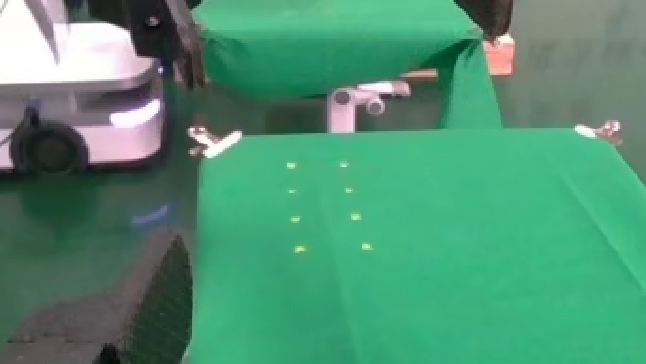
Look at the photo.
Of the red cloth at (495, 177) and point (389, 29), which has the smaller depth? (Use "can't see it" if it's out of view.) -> can't see it
Depth to the cloth at (459, 308), please. (Use "can't see it" if it's out of view.) -> 2.6 feet.
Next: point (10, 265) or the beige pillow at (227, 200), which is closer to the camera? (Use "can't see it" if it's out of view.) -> can't see it
Which is the more distant of point (504, 164) and point (382, 55)? -> Point (382, 55) lies farther out.
